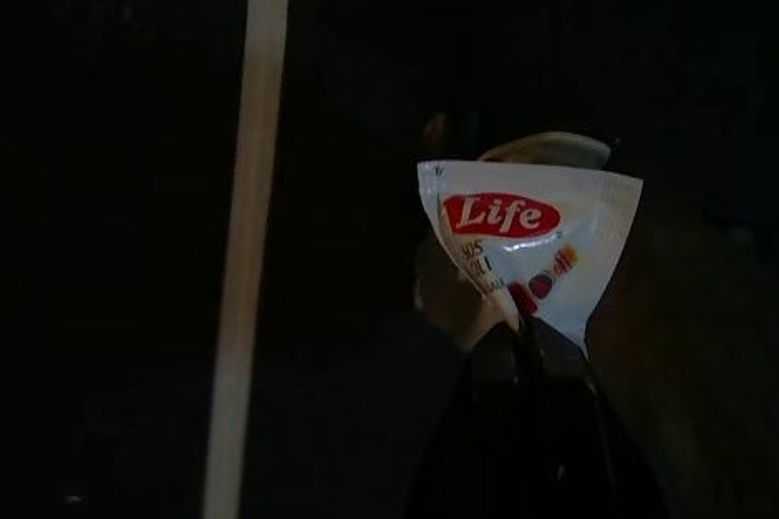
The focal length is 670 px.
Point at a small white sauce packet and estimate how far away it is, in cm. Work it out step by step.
Position in the image: (524, 242)
Opposite edges: (421, 197), (616, 266)
Size in pixels = sqrt((616 - 421)^2 + (266 - 197)^2) = 207 px
Physical size: about 3.8 cm
Depth = focal length * physical size / size in pixels = 670 * 3.8 / 207 = 12.3 cm
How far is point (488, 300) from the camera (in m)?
0.11
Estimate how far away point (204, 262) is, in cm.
53.3
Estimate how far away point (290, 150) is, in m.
0.52
